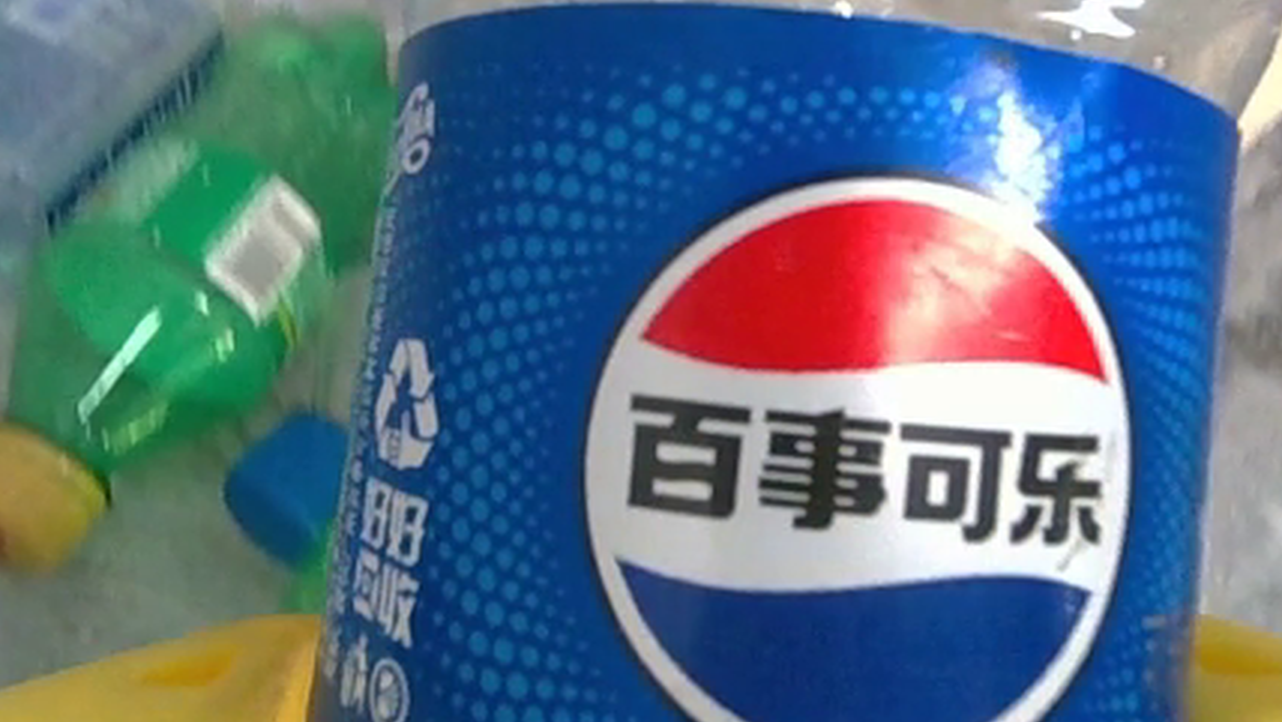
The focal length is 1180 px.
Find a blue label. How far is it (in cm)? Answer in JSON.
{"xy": [771, 528], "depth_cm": 5.6}
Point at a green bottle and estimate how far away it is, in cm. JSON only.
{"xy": [178, 289], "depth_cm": 25.5}
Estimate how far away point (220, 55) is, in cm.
31.5
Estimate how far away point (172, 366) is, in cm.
25.4
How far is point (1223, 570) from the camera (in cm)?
35.7
